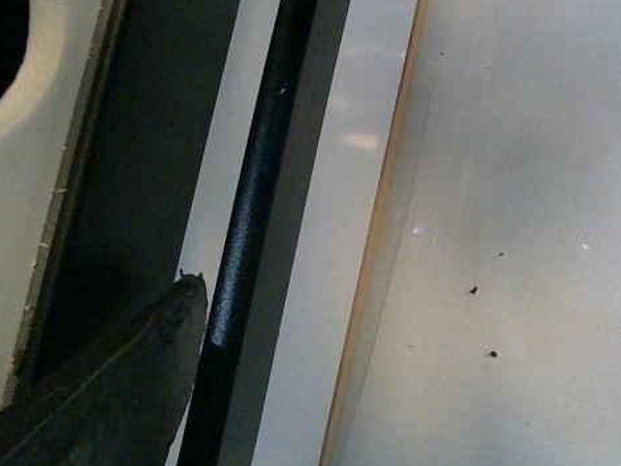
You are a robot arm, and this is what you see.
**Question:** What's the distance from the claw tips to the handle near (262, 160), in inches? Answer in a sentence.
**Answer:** The straight-line distance between the gripper tips and the handle near (262, 160) is 1.6 inches.

